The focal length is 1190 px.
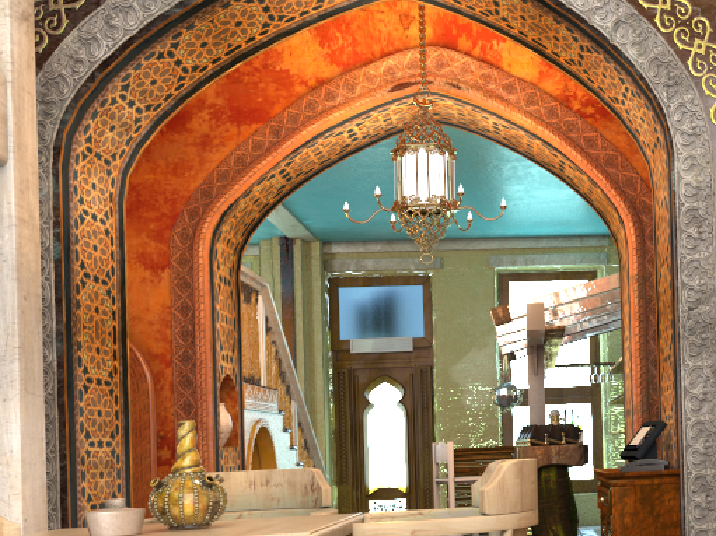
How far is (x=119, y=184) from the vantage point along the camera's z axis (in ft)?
28.7

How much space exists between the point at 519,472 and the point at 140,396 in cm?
745

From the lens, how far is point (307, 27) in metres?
8.88

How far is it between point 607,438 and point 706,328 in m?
11.2

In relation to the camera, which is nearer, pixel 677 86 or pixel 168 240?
pixel 677 86

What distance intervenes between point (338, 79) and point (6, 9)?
542 centimetres

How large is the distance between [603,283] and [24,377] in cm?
719

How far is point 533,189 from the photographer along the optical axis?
15079 mm

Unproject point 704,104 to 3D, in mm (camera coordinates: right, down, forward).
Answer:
(2074, -1041, 7321)

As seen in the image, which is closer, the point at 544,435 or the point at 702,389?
the point at 702,389

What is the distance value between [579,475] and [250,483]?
44.1 feet

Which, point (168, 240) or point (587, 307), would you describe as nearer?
point (168, 240)

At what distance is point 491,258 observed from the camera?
18.3 m

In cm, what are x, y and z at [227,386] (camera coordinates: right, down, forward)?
(-115, 111, 1159)

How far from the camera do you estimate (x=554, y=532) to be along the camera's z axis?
11.7 metres

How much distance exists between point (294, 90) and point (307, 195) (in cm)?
454

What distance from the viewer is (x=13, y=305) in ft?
17.9

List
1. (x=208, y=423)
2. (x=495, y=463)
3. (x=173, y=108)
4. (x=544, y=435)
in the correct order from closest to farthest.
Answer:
(x=495, y=463), (x=173, y=108), (x=208, y=423), (x=544, y=435)

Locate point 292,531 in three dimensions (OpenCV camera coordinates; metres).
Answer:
(-0.18, 0.74, 3.46)

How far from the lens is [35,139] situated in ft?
19.0

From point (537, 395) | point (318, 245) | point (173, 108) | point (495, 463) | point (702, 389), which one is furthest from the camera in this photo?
point (318, 245)

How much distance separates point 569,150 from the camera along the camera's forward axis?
10549 millimetres

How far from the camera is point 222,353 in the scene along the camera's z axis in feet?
36.6
